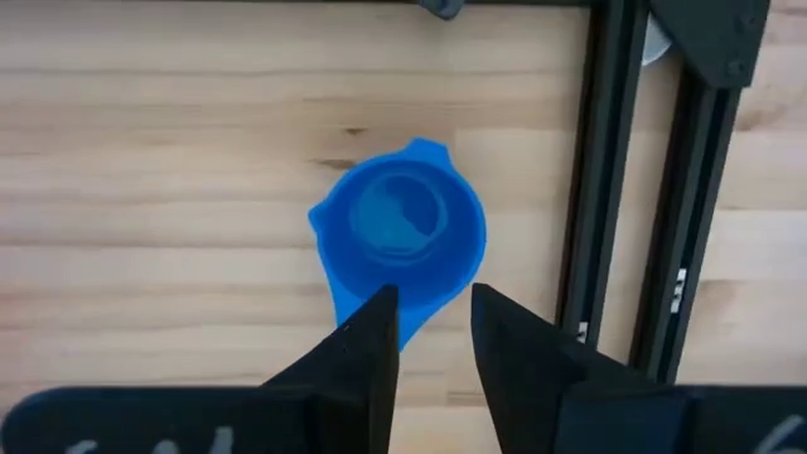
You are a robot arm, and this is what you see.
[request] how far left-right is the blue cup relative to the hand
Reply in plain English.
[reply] Roughly 0.5 inches left.
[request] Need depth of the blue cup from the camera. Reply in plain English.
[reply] About 9.7 inches.
